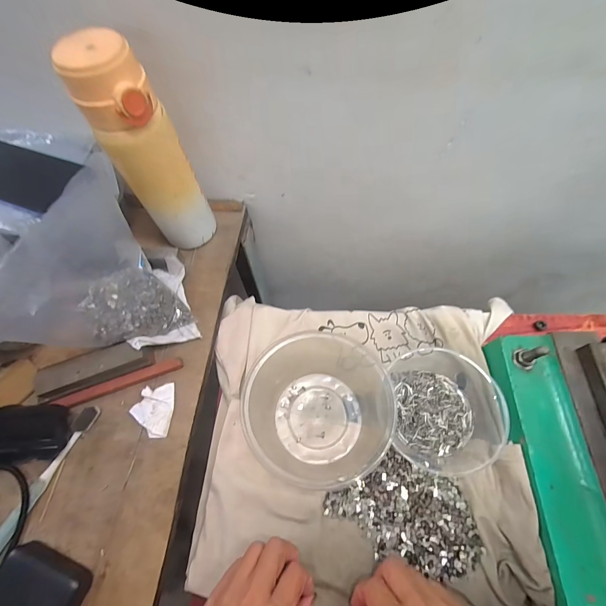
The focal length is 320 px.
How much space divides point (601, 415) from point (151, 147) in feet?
1.59

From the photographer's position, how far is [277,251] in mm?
607

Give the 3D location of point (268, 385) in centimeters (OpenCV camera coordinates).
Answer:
(-3.9, 9.3, 35.9)

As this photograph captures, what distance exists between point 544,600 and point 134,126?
52.5 centimetres

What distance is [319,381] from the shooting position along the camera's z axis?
0.39 m

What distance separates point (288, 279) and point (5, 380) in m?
0.46

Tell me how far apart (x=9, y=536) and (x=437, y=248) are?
0.63 meters

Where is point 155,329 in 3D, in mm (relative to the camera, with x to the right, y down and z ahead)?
(-164, 30, 356)

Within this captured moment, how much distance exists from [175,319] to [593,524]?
439mm

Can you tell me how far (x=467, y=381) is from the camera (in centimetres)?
36.6

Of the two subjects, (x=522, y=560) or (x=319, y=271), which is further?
(x=319, y=271)

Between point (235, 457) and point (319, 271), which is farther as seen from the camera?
point (319, 271)

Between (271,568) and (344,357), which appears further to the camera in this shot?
(344,357)

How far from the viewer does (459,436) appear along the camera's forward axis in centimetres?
33.8

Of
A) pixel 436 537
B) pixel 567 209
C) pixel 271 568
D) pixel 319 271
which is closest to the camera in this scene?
pixel 271 568

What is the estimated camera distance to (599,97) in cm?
29.6

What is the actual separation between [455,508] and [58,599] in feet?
1.16

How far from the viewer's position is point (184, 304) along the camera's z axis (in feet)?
1.27

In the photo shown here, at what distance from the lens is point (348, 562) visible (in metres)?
0.30

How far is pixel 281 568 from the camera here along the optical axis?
0.887 feet

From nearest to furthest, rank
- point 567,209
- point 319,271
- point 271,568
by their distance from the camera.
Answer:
point 271,568
point 567,209
point 319,271

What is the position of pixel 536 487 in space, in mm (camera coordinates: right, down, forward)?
(210, 167, 287)

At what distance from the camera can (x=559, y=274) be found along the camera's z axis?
1.801 ft
